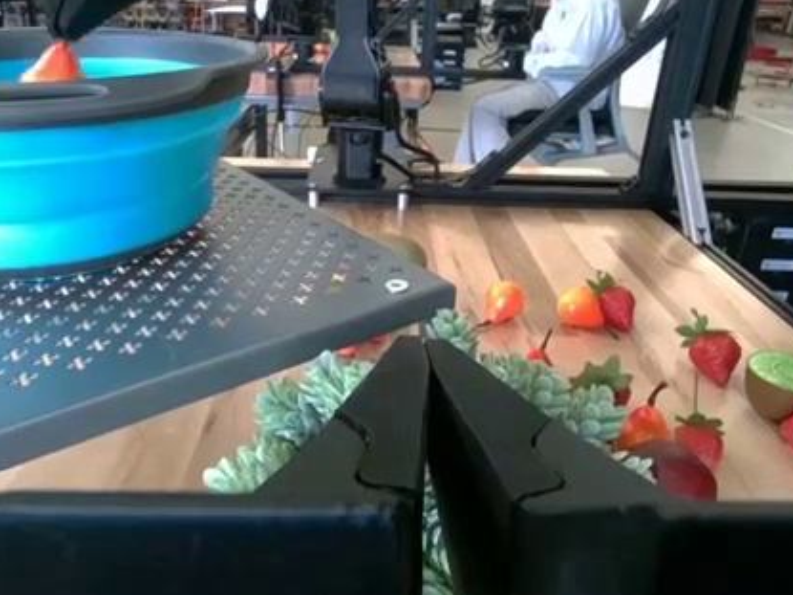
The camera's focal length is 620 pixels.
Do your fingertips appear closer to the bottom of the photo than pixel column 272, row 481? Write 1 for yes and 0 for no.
0
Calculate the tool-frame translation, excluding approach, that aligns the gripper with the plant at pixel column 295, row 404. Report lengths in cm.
3.5 left, 6.4 down
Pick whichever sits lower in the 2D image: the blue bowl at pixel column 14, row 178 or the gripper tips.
the gripper tips
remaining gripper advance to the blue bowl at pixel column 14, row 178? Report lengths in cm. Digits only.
11.7
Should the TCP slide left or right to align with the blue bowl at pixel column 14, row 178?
left
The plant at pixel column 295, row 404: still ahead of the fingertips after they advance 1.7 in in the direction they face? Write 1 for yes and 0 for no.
1
